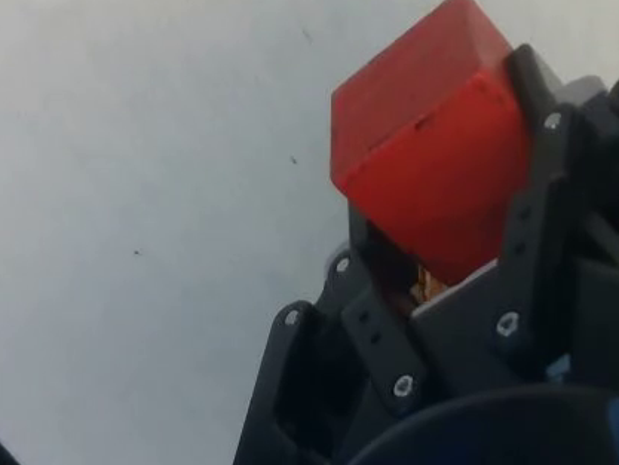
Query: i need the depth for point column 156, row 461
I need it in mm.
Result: 628 mm
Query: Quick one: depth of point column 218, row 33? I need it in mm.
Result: 445 mm
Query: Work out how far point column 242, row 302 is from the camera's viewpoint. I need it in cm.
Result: 53.9 cm
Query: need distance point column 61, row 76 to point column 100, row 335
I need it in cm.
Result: 17.3 cm
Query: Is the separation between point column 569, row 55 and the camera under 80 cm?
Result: yes
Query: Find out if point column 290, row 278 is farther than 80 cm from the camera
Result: no
